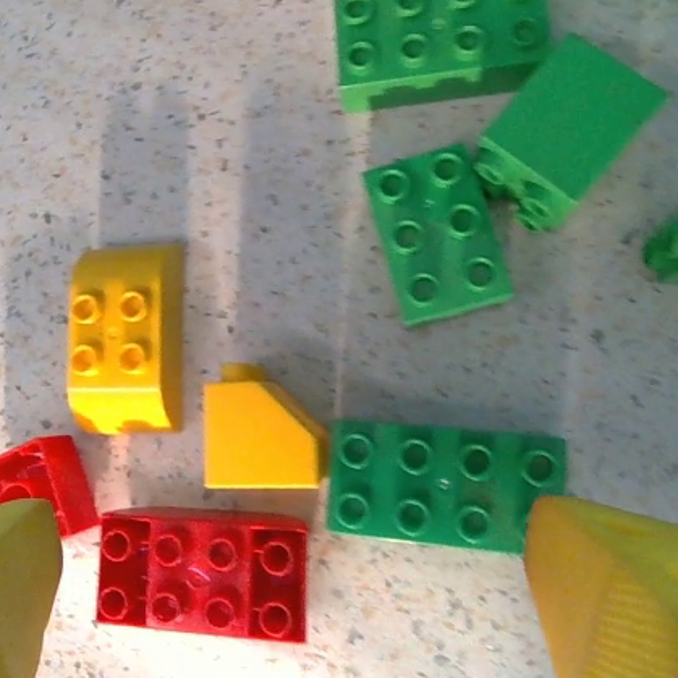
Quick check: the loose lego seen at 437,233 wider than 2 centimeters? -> yep
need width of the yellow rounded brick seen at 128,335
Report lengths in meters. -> 0.035
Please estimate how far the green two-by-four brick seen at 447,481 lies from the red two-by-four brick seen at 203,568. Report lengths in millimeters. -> 74
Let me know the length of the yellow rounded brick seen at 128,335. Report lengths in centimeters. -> 6.1
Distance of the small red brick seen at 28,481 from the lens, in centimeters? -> 19.5
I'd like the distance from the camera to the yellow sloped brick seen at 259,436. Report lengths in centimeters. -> 17.3
